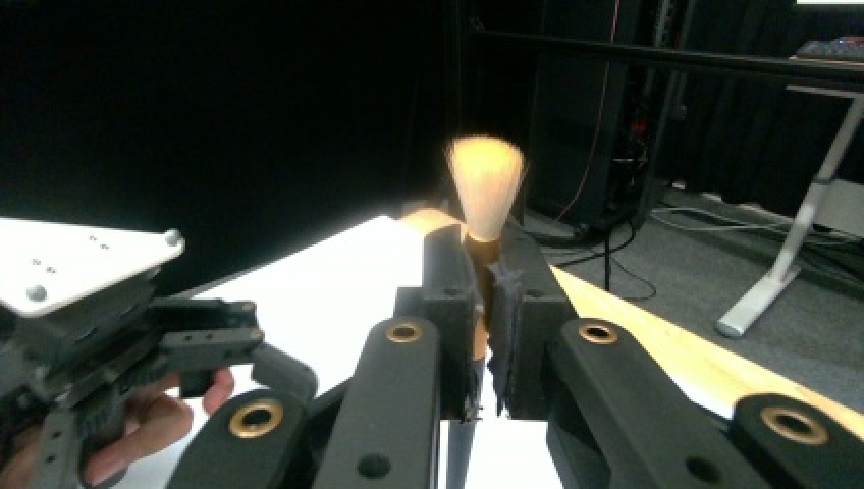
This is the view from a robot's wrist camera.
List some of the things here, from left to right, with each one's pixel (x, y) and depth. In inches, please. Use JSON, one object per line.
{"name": "black server rack", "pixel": [596, 123], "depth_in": 57.8}
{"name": "white metal desk", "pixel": [832, 202], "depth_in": 51.0}

